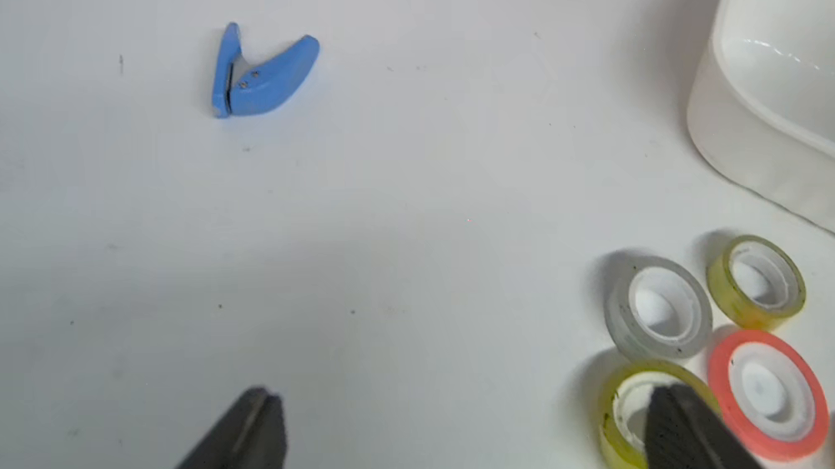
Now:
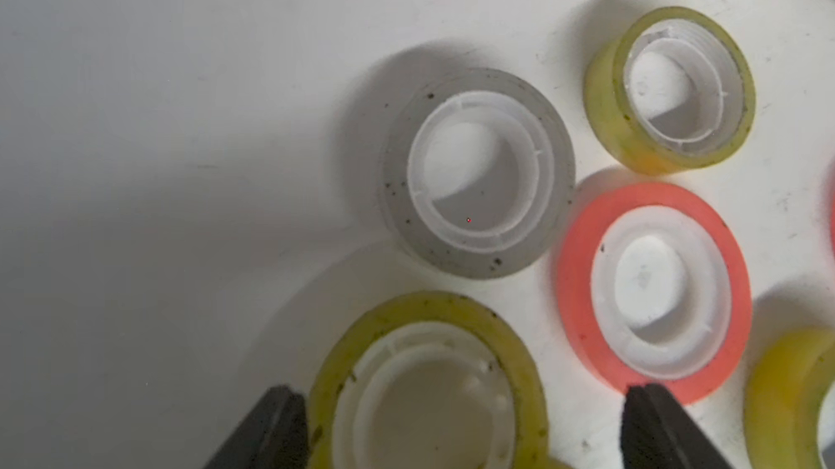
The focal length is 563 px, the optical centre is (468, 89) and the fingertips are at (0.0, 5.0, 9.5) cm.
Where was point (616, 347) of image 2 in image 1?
[752, 419]
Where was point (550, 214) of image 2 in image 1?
[701, 335]
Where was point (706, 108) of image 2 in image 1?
[778, 292]
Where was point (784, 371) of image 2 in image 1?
out of view
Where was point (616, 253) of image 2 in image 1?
[741, 367]
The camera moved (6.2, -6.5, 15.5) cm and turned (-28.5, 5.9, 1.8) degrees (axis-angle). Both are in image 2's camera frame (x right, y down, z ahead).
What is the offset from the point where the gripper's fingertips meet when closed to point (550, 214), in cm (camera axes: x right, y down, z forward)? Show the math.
In image 1: (701, 335)
Lens distortion: small, but non-square pixels can throw off triangulation
Estimated depth ≈ 13.2 cm
Right of the camera = (x − centre x) × depth / focal length = (550 − 468) × 13.2 / 563 = 1.9 cm
Down from the camera = (y − centre y) × depth / focal length = (214 − 89) × 13.2 / 563 = 2.9 cm
Offset = (right, down, depth) − fingertips = (1.9, 2.9, 13.2) − (0.0, 5.0, 9.5) = (1.9, -2.1, 3.7) cm
Is that point where the fingertips would close? no
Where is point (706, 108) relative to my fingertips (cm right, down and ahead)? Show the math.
In image 1: (778, 292)
Lens distortion: small, but non-square pixels can throw off triangulation
Estimated depth ≈ 16.1 cm
Right of the camera = (x − centre x) × depth / focal length = (706 − 468) × 16.1 / 563 = 6.8 cm
Down from the camera = (y − centre y) × depth / focal length = (108 − 89) × 16.1 / 563 = 0.5 cm
Offset = (right, down, depth) − fingertips = (6.8, 0.5, 16.1) − (0.0, 5.0, 9.5) = (6.8, -4.5, 6.6) cm
Is that point where the fingertips would close? no
